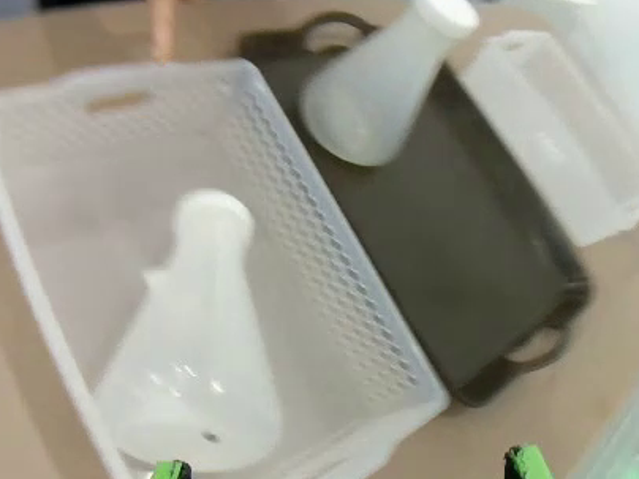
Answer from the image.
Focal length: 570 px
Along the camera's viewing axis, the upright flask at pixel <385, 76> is 45 cm out.
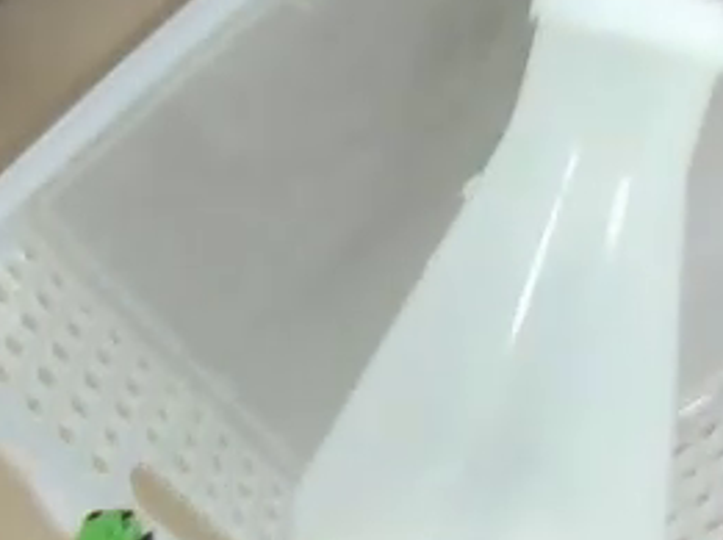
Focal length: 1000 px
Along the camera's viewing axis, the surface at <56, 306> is 28 cm out.
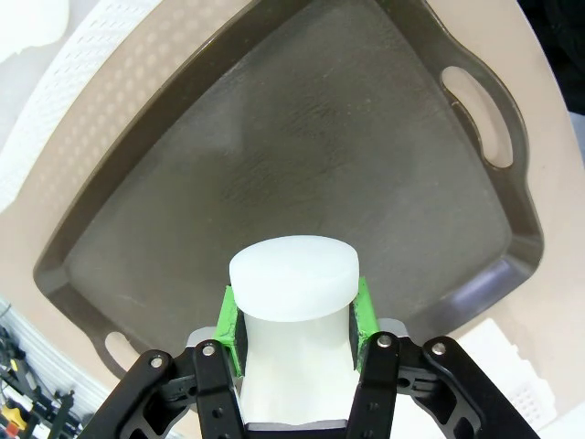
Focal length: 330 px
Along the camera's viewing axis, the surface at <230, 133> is 21 cm out.
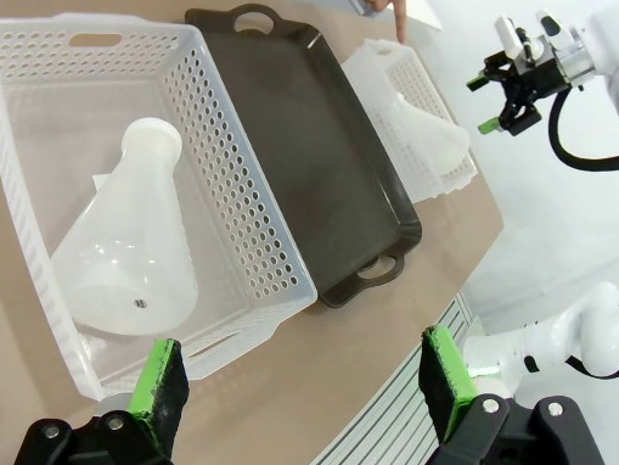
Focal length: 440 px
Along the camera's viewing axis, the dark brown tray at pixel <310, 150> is 57 cm out.
